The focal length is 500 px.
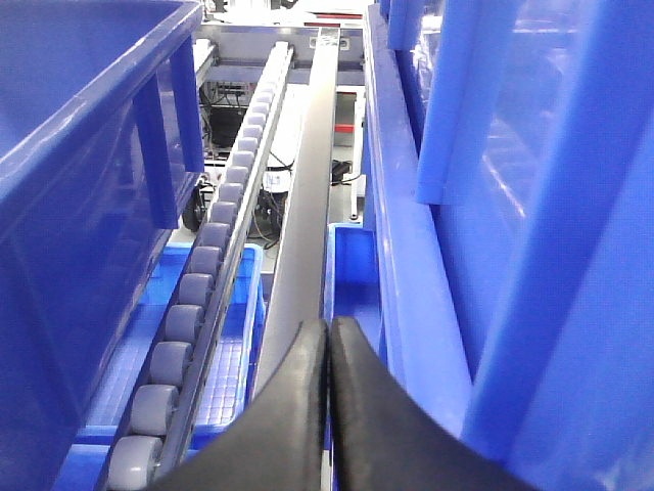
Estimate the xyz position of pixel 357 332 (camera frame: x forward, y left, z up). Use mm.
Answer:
(107, -7, -22)

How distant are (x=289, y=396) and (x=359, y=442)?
0.053ft

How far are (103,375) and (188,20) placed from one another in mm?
261

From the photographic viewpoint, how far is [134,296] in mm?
375

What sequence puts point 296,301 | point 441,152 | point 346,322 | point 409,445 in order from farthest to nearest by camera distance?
point 296,301 → point 441,152 → point 346,322 → point 409,445

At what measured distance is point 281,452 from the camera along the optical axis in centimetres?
6.6

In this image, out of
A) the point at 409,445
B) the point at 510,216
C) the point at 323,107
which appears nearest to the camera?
the point at 409,445

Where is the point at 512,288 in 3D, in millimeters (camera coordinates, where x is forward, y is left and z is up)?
(83, -31, -10)

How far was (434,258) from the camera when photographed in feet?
0.593

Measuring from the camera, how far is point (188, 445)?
1.050 feet

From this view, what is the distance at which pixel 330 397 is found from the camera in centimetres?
10.2

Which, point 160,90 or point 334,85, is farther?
point 334,85

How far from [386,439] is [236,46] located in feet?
2.909

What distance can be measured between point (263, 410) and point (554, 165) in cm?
5.6

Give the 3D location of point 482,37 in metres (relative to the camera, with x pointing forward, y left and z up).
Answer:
(0.159, -0.049, 0.060)

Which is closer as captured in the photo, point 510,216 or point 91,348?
point 510,216

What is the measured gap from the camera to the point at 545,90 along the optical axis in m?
0.131

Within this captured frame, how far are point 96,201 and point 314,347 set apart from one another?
243 mm

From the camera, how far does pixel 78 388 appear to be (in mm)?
285

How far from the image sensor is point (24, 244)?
0.723 ft

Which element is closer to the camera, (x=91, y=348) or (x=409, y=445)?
(x=409, y=445)

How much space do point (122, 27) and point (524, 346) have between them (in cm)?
48.4

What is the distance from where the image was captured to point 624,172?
71mm
